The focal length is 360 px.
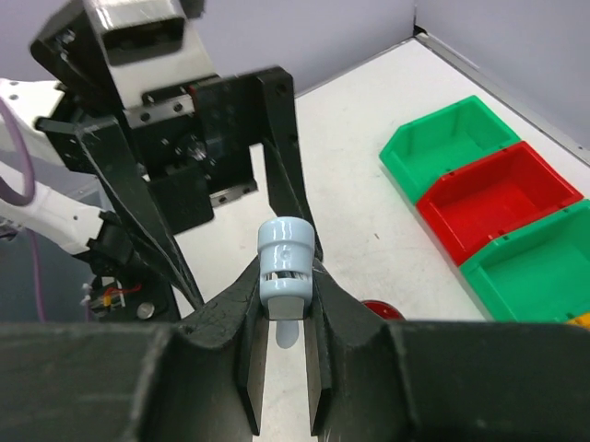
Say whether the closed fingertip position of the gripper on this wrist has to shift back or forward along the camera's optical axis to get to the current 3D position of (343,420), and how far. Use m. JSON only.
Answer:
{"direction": "back", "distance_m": 0.093}

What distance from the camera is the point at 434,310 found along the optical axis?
1.693 feet

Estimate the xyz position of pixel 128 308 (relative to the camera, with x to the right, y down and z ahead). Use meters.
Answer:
(-0.277, 0.150, 0.608)

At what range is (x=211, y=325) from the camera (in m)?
0.077

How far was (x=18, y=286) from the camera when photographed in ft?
2.265

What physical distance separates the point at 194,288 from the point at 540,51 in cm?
70.5

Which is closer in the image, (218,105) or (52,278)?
(218,105)

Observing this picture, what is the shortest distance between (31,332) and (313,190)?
64.6cm

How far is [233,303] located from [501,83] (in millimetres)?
816

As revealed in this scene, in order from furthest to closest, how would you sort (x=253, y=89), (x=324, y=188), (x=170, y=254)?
(x=324, y=188) > (x=253, y=89) > (x=170, y=254)

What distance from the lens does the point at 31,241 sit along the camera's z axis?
74.3 centimetres

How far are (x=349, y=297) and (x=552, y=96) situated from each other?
0.730 m

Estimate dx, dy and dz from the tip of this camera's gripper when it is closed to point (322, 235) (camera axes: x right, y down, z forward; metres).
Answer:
(0.052, 0.008, 0.470)

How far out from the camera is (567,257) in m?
0.512

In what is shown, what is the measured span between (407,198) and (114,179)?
0.517 metres

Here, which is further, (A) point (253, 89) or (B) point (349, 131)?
(B) point (349, 131)

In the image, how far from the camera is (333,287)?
0.347ft

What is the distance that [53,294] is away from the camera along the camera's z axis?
0.669 m

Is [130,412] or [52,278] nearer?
[130,412]

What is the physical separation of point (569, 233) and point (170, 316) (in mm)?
617

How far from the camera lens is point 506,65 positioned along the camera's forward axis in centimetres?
69.0

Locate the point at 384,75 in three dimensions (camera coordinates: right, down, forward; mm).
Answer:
(202, -319, 796)

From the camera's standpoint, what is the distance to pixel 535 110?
672 mm

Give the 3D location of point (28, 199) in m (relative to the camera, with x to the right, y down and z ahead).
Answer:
(-0.334, -0.026, 0.452)

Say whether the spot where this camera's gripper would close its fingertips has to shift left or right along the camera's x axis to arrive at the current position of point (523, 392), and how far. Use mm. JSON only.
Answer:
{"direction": "right", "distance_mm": 22}

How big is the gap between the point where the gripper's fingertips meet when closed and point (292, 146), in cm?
10.7

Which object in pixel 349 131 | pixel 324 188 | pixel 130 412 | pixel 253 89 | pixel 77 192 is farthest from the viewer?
pixel 77 192
